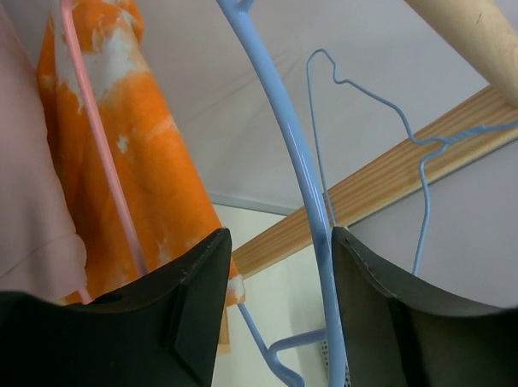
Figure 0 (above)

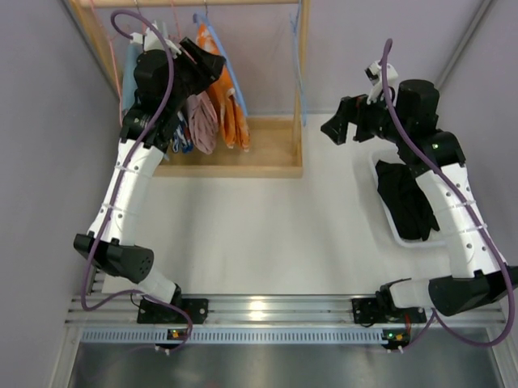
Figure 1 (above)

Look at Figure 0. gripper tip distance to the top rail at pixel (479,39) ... 15.8 cm
